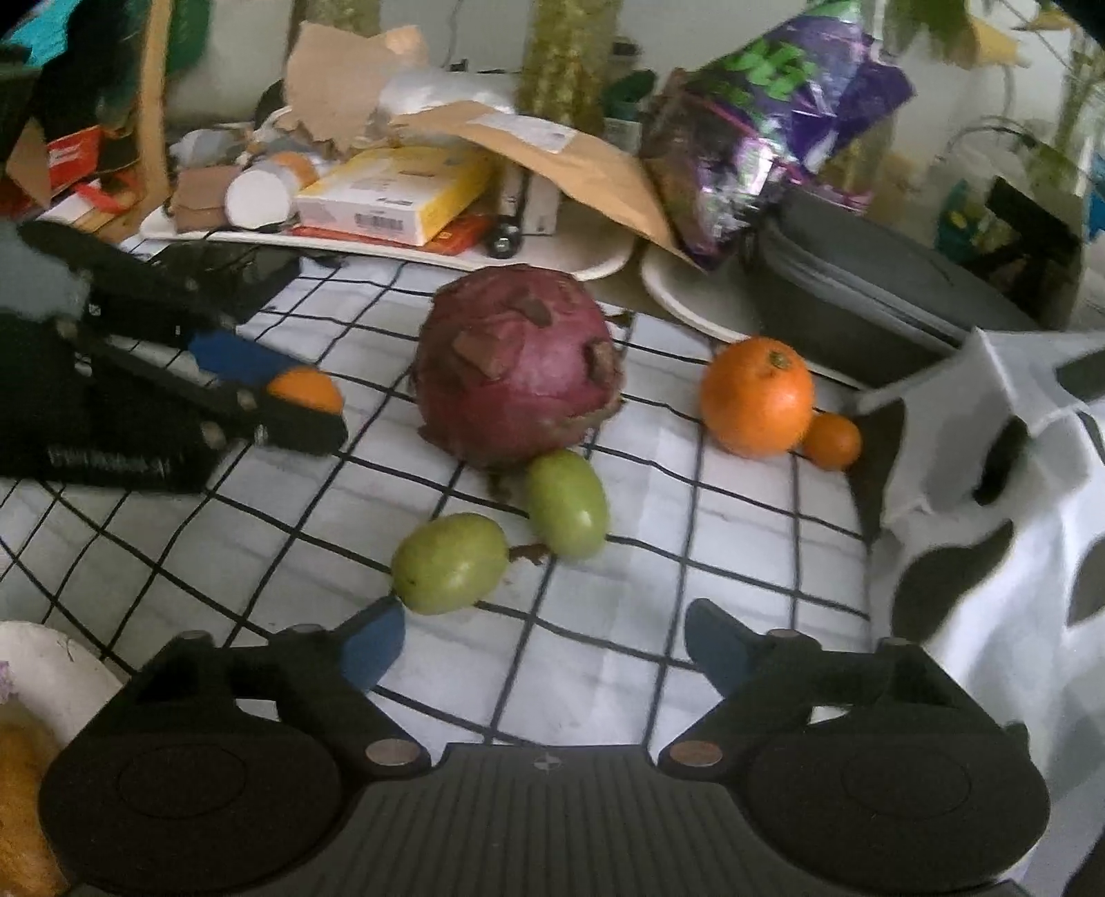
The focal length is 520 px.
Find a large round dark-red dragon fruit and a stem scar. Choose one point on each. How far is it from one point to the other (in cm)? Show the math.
Large round dark-red dragon fruit: at (516, 365), depth ≈ 15.6 cm
Stem scar: at (780, 361), depth ≈ 19.1 cm
Gap across the image ≈ 10.4 cm
Depth gap = 19.1 − 15.6 = 3.5 cm
Straight-line distance = √(gap across the image² + depth gap²) = √(10.4² + 3.5²) = 11.0 cm
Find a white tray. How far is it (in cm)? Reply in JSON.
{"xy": [428, 258], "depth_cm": 27.2}
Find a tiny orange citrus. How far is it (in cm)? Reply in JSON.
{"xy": [833, 442], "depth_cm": 21.2}
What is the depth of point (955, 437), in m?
0.17
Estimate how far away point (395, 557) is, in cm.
15.8
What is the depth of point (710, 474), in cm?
21.2
